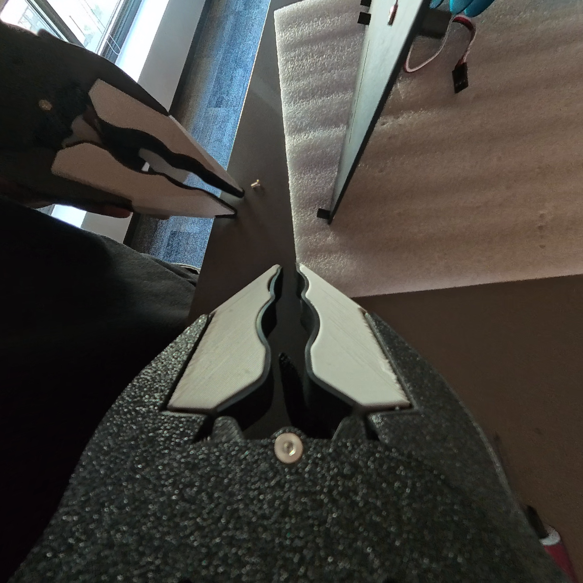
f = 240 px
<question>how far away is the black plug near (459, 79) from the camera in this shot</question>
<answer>6.6 in</answer>
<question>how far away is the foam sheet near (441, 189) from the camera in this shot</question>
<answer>6.3 in</answer>
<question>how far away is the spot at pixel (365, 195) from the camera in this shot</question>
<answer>6.6 in</answer>
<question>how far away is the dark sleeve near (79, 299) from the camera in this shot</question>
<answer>6.2 in</answer>
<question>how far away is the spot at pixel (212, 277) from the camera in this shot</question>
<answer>6.9 in</answer>
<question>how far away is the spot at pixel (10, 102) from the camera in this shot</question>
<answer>5.0 in</answer>
